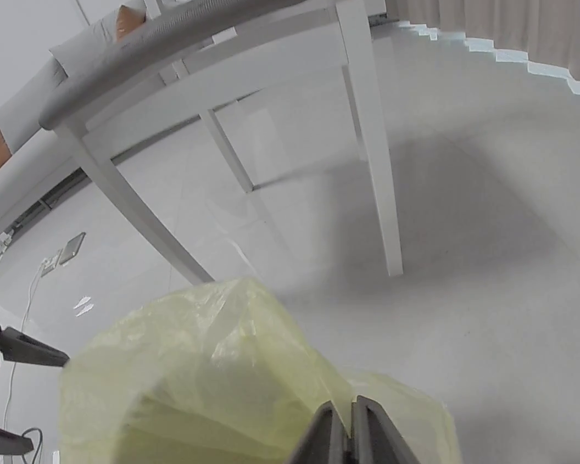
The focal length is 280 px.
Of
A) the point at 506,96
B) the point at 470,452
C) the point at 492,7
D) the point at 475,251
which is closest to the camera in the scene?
the point at 470,452

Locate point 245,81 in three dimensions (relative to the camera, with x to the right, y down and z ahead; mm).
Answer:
(-46, -144, 262)

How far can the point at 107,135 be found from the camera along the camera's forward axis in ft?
0.984

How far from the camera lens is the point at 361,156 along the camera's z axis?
2.380 feet

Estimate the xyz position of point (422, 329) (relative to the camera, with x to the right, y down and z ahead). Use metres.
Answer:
(0.200, 0.150, 0.388)

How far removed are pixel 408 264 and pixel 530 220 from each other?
268 millimetres

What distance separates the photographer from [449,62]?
107.0 centimetres

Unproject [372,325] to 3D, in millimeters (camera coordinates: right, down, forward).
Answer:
(129, 150, 427)

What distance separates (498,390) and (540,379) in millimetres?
66

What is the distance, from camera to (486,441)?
9.79 inches

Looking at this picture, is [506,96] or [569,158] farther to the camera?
[506,96]

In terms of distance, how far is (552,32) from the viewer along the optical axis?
0.682m

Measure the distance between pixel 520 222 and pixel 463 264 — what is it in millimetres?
160

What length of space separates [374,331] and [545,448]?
0.304 m

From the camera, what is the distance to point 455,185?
1.823 feet

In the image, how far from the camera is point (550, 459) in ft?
0.629

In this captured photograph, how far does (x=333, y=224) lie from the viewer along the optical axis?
2.004 feet

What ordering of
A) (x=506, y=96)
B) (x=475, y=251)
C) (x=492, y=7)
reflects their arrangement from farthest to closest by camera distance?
(x=492, y=7), (x=506, y=96), (x=475, y=251)

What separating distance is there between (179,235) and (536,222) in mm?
875

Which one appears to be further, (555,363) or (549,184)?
(549,184)

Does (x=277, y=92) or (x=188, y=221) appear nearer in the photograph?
(x=188, y=221)

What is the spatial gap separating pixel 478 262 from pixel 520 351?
17.0cm

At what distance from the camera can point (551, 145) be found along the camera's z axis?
529 millimetres
